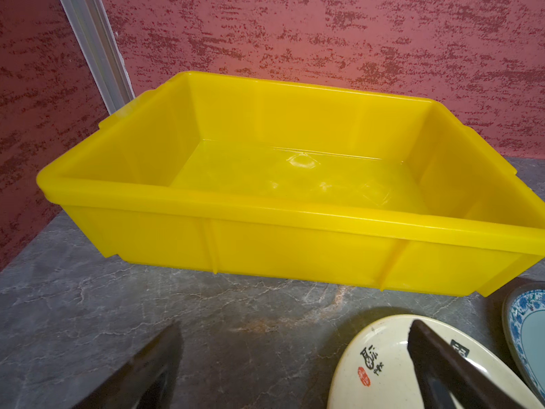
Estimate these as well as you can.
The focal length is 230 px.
1. Would the tool's pointing direction hit within 4cm of the yellow plastic bin near <237, 175>? (yes/no)
no
2. How far forward of the tool tip is the plate near <373, 381>, along the tool axis (centimeters)?
3.3cm
3. left or right of the jaws: the plate near <373, 381>
right
